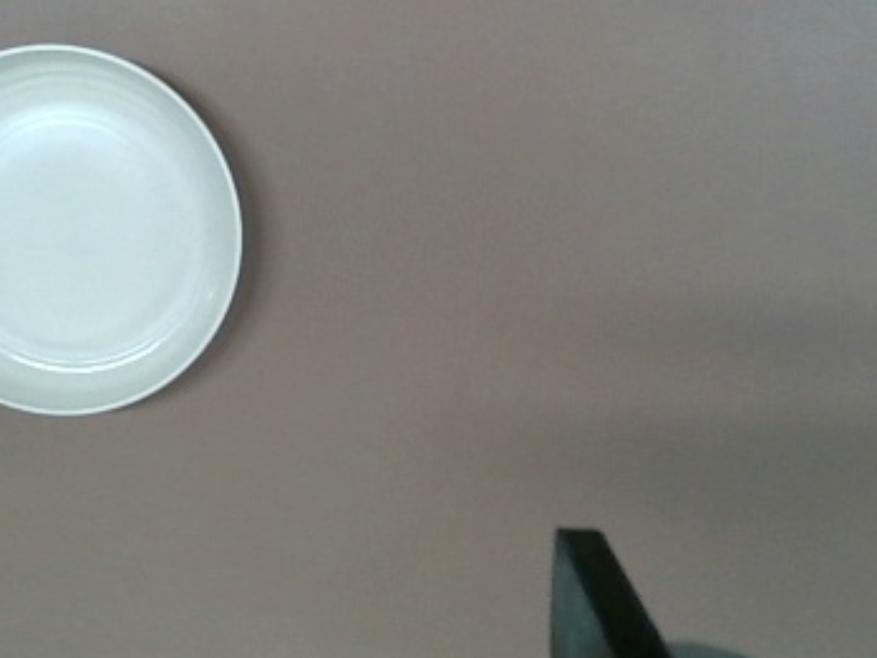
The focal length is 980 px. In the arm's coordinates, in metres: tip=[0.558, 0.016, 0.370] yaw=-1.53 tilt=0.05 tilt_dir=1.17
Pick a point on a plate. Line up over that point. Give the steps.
Plate: at (56, 197)
Where the gripper would land: (344, 241)
Offset right in the image ≈ -0.157 m
Offset up in the image ≈ 0.025 m
Image right, in the arm's axes = (cos(yaw), sin(yaw)) = (cos(-1.53), sin(-1.53)) = (0.041, -0.999)
Image up, in the arm's axes = (-sin(yaw), cos(yaw)) = (0.999, 0.041)
Move = offset right × image right + offset up × image up = -0.157 × (0.041, -0.999) + 0.025 × (0.999, 0.041) = (0.019, 0.158) m
Target = tip + move = (0.558, 0.016) + (0.019, 0.158) = (0.577, 0.174) m
Distance to move = √(0.019² + 0.158²) = 0.159 m
Lined up already (within 0.02 m)? 0.159 ≥ 0.02, so no
